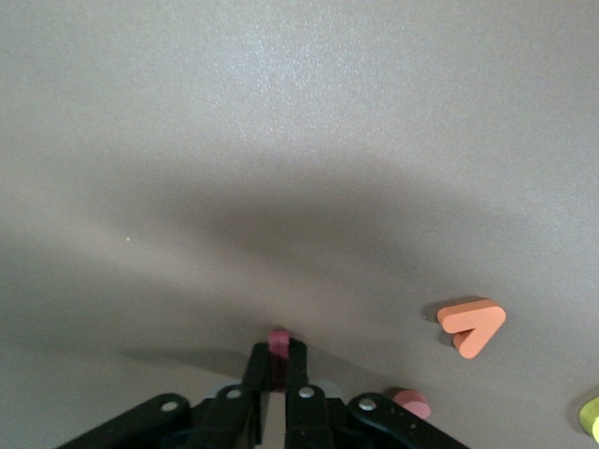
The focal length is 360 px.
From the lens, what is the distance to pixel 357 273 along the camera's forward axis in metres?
0.149

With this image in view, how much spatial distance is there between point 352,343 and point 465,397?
5.9 centimetres

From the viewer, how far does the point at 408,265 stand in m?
0.148

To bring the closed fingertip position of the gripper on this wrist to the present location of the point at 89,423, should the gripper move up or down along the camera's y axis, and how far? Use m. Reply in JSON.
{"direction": "down", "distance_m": 0.028}

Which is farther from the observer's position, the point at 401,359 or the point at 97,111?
the point at 401,359

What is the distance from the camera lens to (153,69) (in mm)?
131

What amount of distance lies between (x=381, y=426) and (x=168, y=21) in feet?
0.486

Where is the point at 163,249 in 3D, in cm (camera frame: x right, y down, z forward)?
(-5.7, 0.8, 14.7)

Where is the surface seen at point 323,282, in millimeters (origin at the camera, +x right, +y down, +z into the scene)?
(9, 22, 150)

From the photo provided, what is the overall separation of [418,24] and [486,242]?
87 millimetres

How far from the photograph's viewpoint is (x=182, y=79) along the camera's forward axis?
0.132 m

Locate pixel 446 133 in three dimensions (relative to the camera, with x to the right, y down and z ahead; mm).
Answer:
(54, -36, 136)

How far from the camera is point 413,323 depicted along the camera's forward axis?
0.155 m

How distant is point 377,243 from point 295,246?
0.109 feet

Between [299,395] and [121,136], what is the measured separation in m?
0.113

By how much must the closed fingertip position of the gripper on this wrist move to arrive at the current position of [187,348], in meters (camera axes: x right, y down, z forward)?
(-0.040, -0.010, -0.006)

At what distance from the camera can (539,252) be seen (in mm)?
147

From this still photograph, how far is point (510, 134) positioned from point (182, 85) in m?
0.123

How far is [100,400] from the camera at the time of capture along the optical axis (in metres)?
0.164

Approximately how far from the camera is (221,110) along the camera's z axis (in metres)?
0.134

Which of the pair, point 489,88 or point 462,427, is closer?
point 489,88

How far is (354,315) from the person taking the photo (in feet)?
0.505

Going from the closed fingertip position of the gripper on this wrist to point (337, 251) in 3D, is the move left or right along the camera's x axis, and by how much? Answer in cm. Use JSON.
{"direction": "right", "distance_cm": 2.4}

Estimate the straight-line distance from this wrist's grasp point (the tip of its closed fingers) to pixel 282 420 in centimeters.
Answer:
2.7

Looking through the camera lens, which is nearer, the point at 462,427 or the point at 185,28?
the point at 185,28
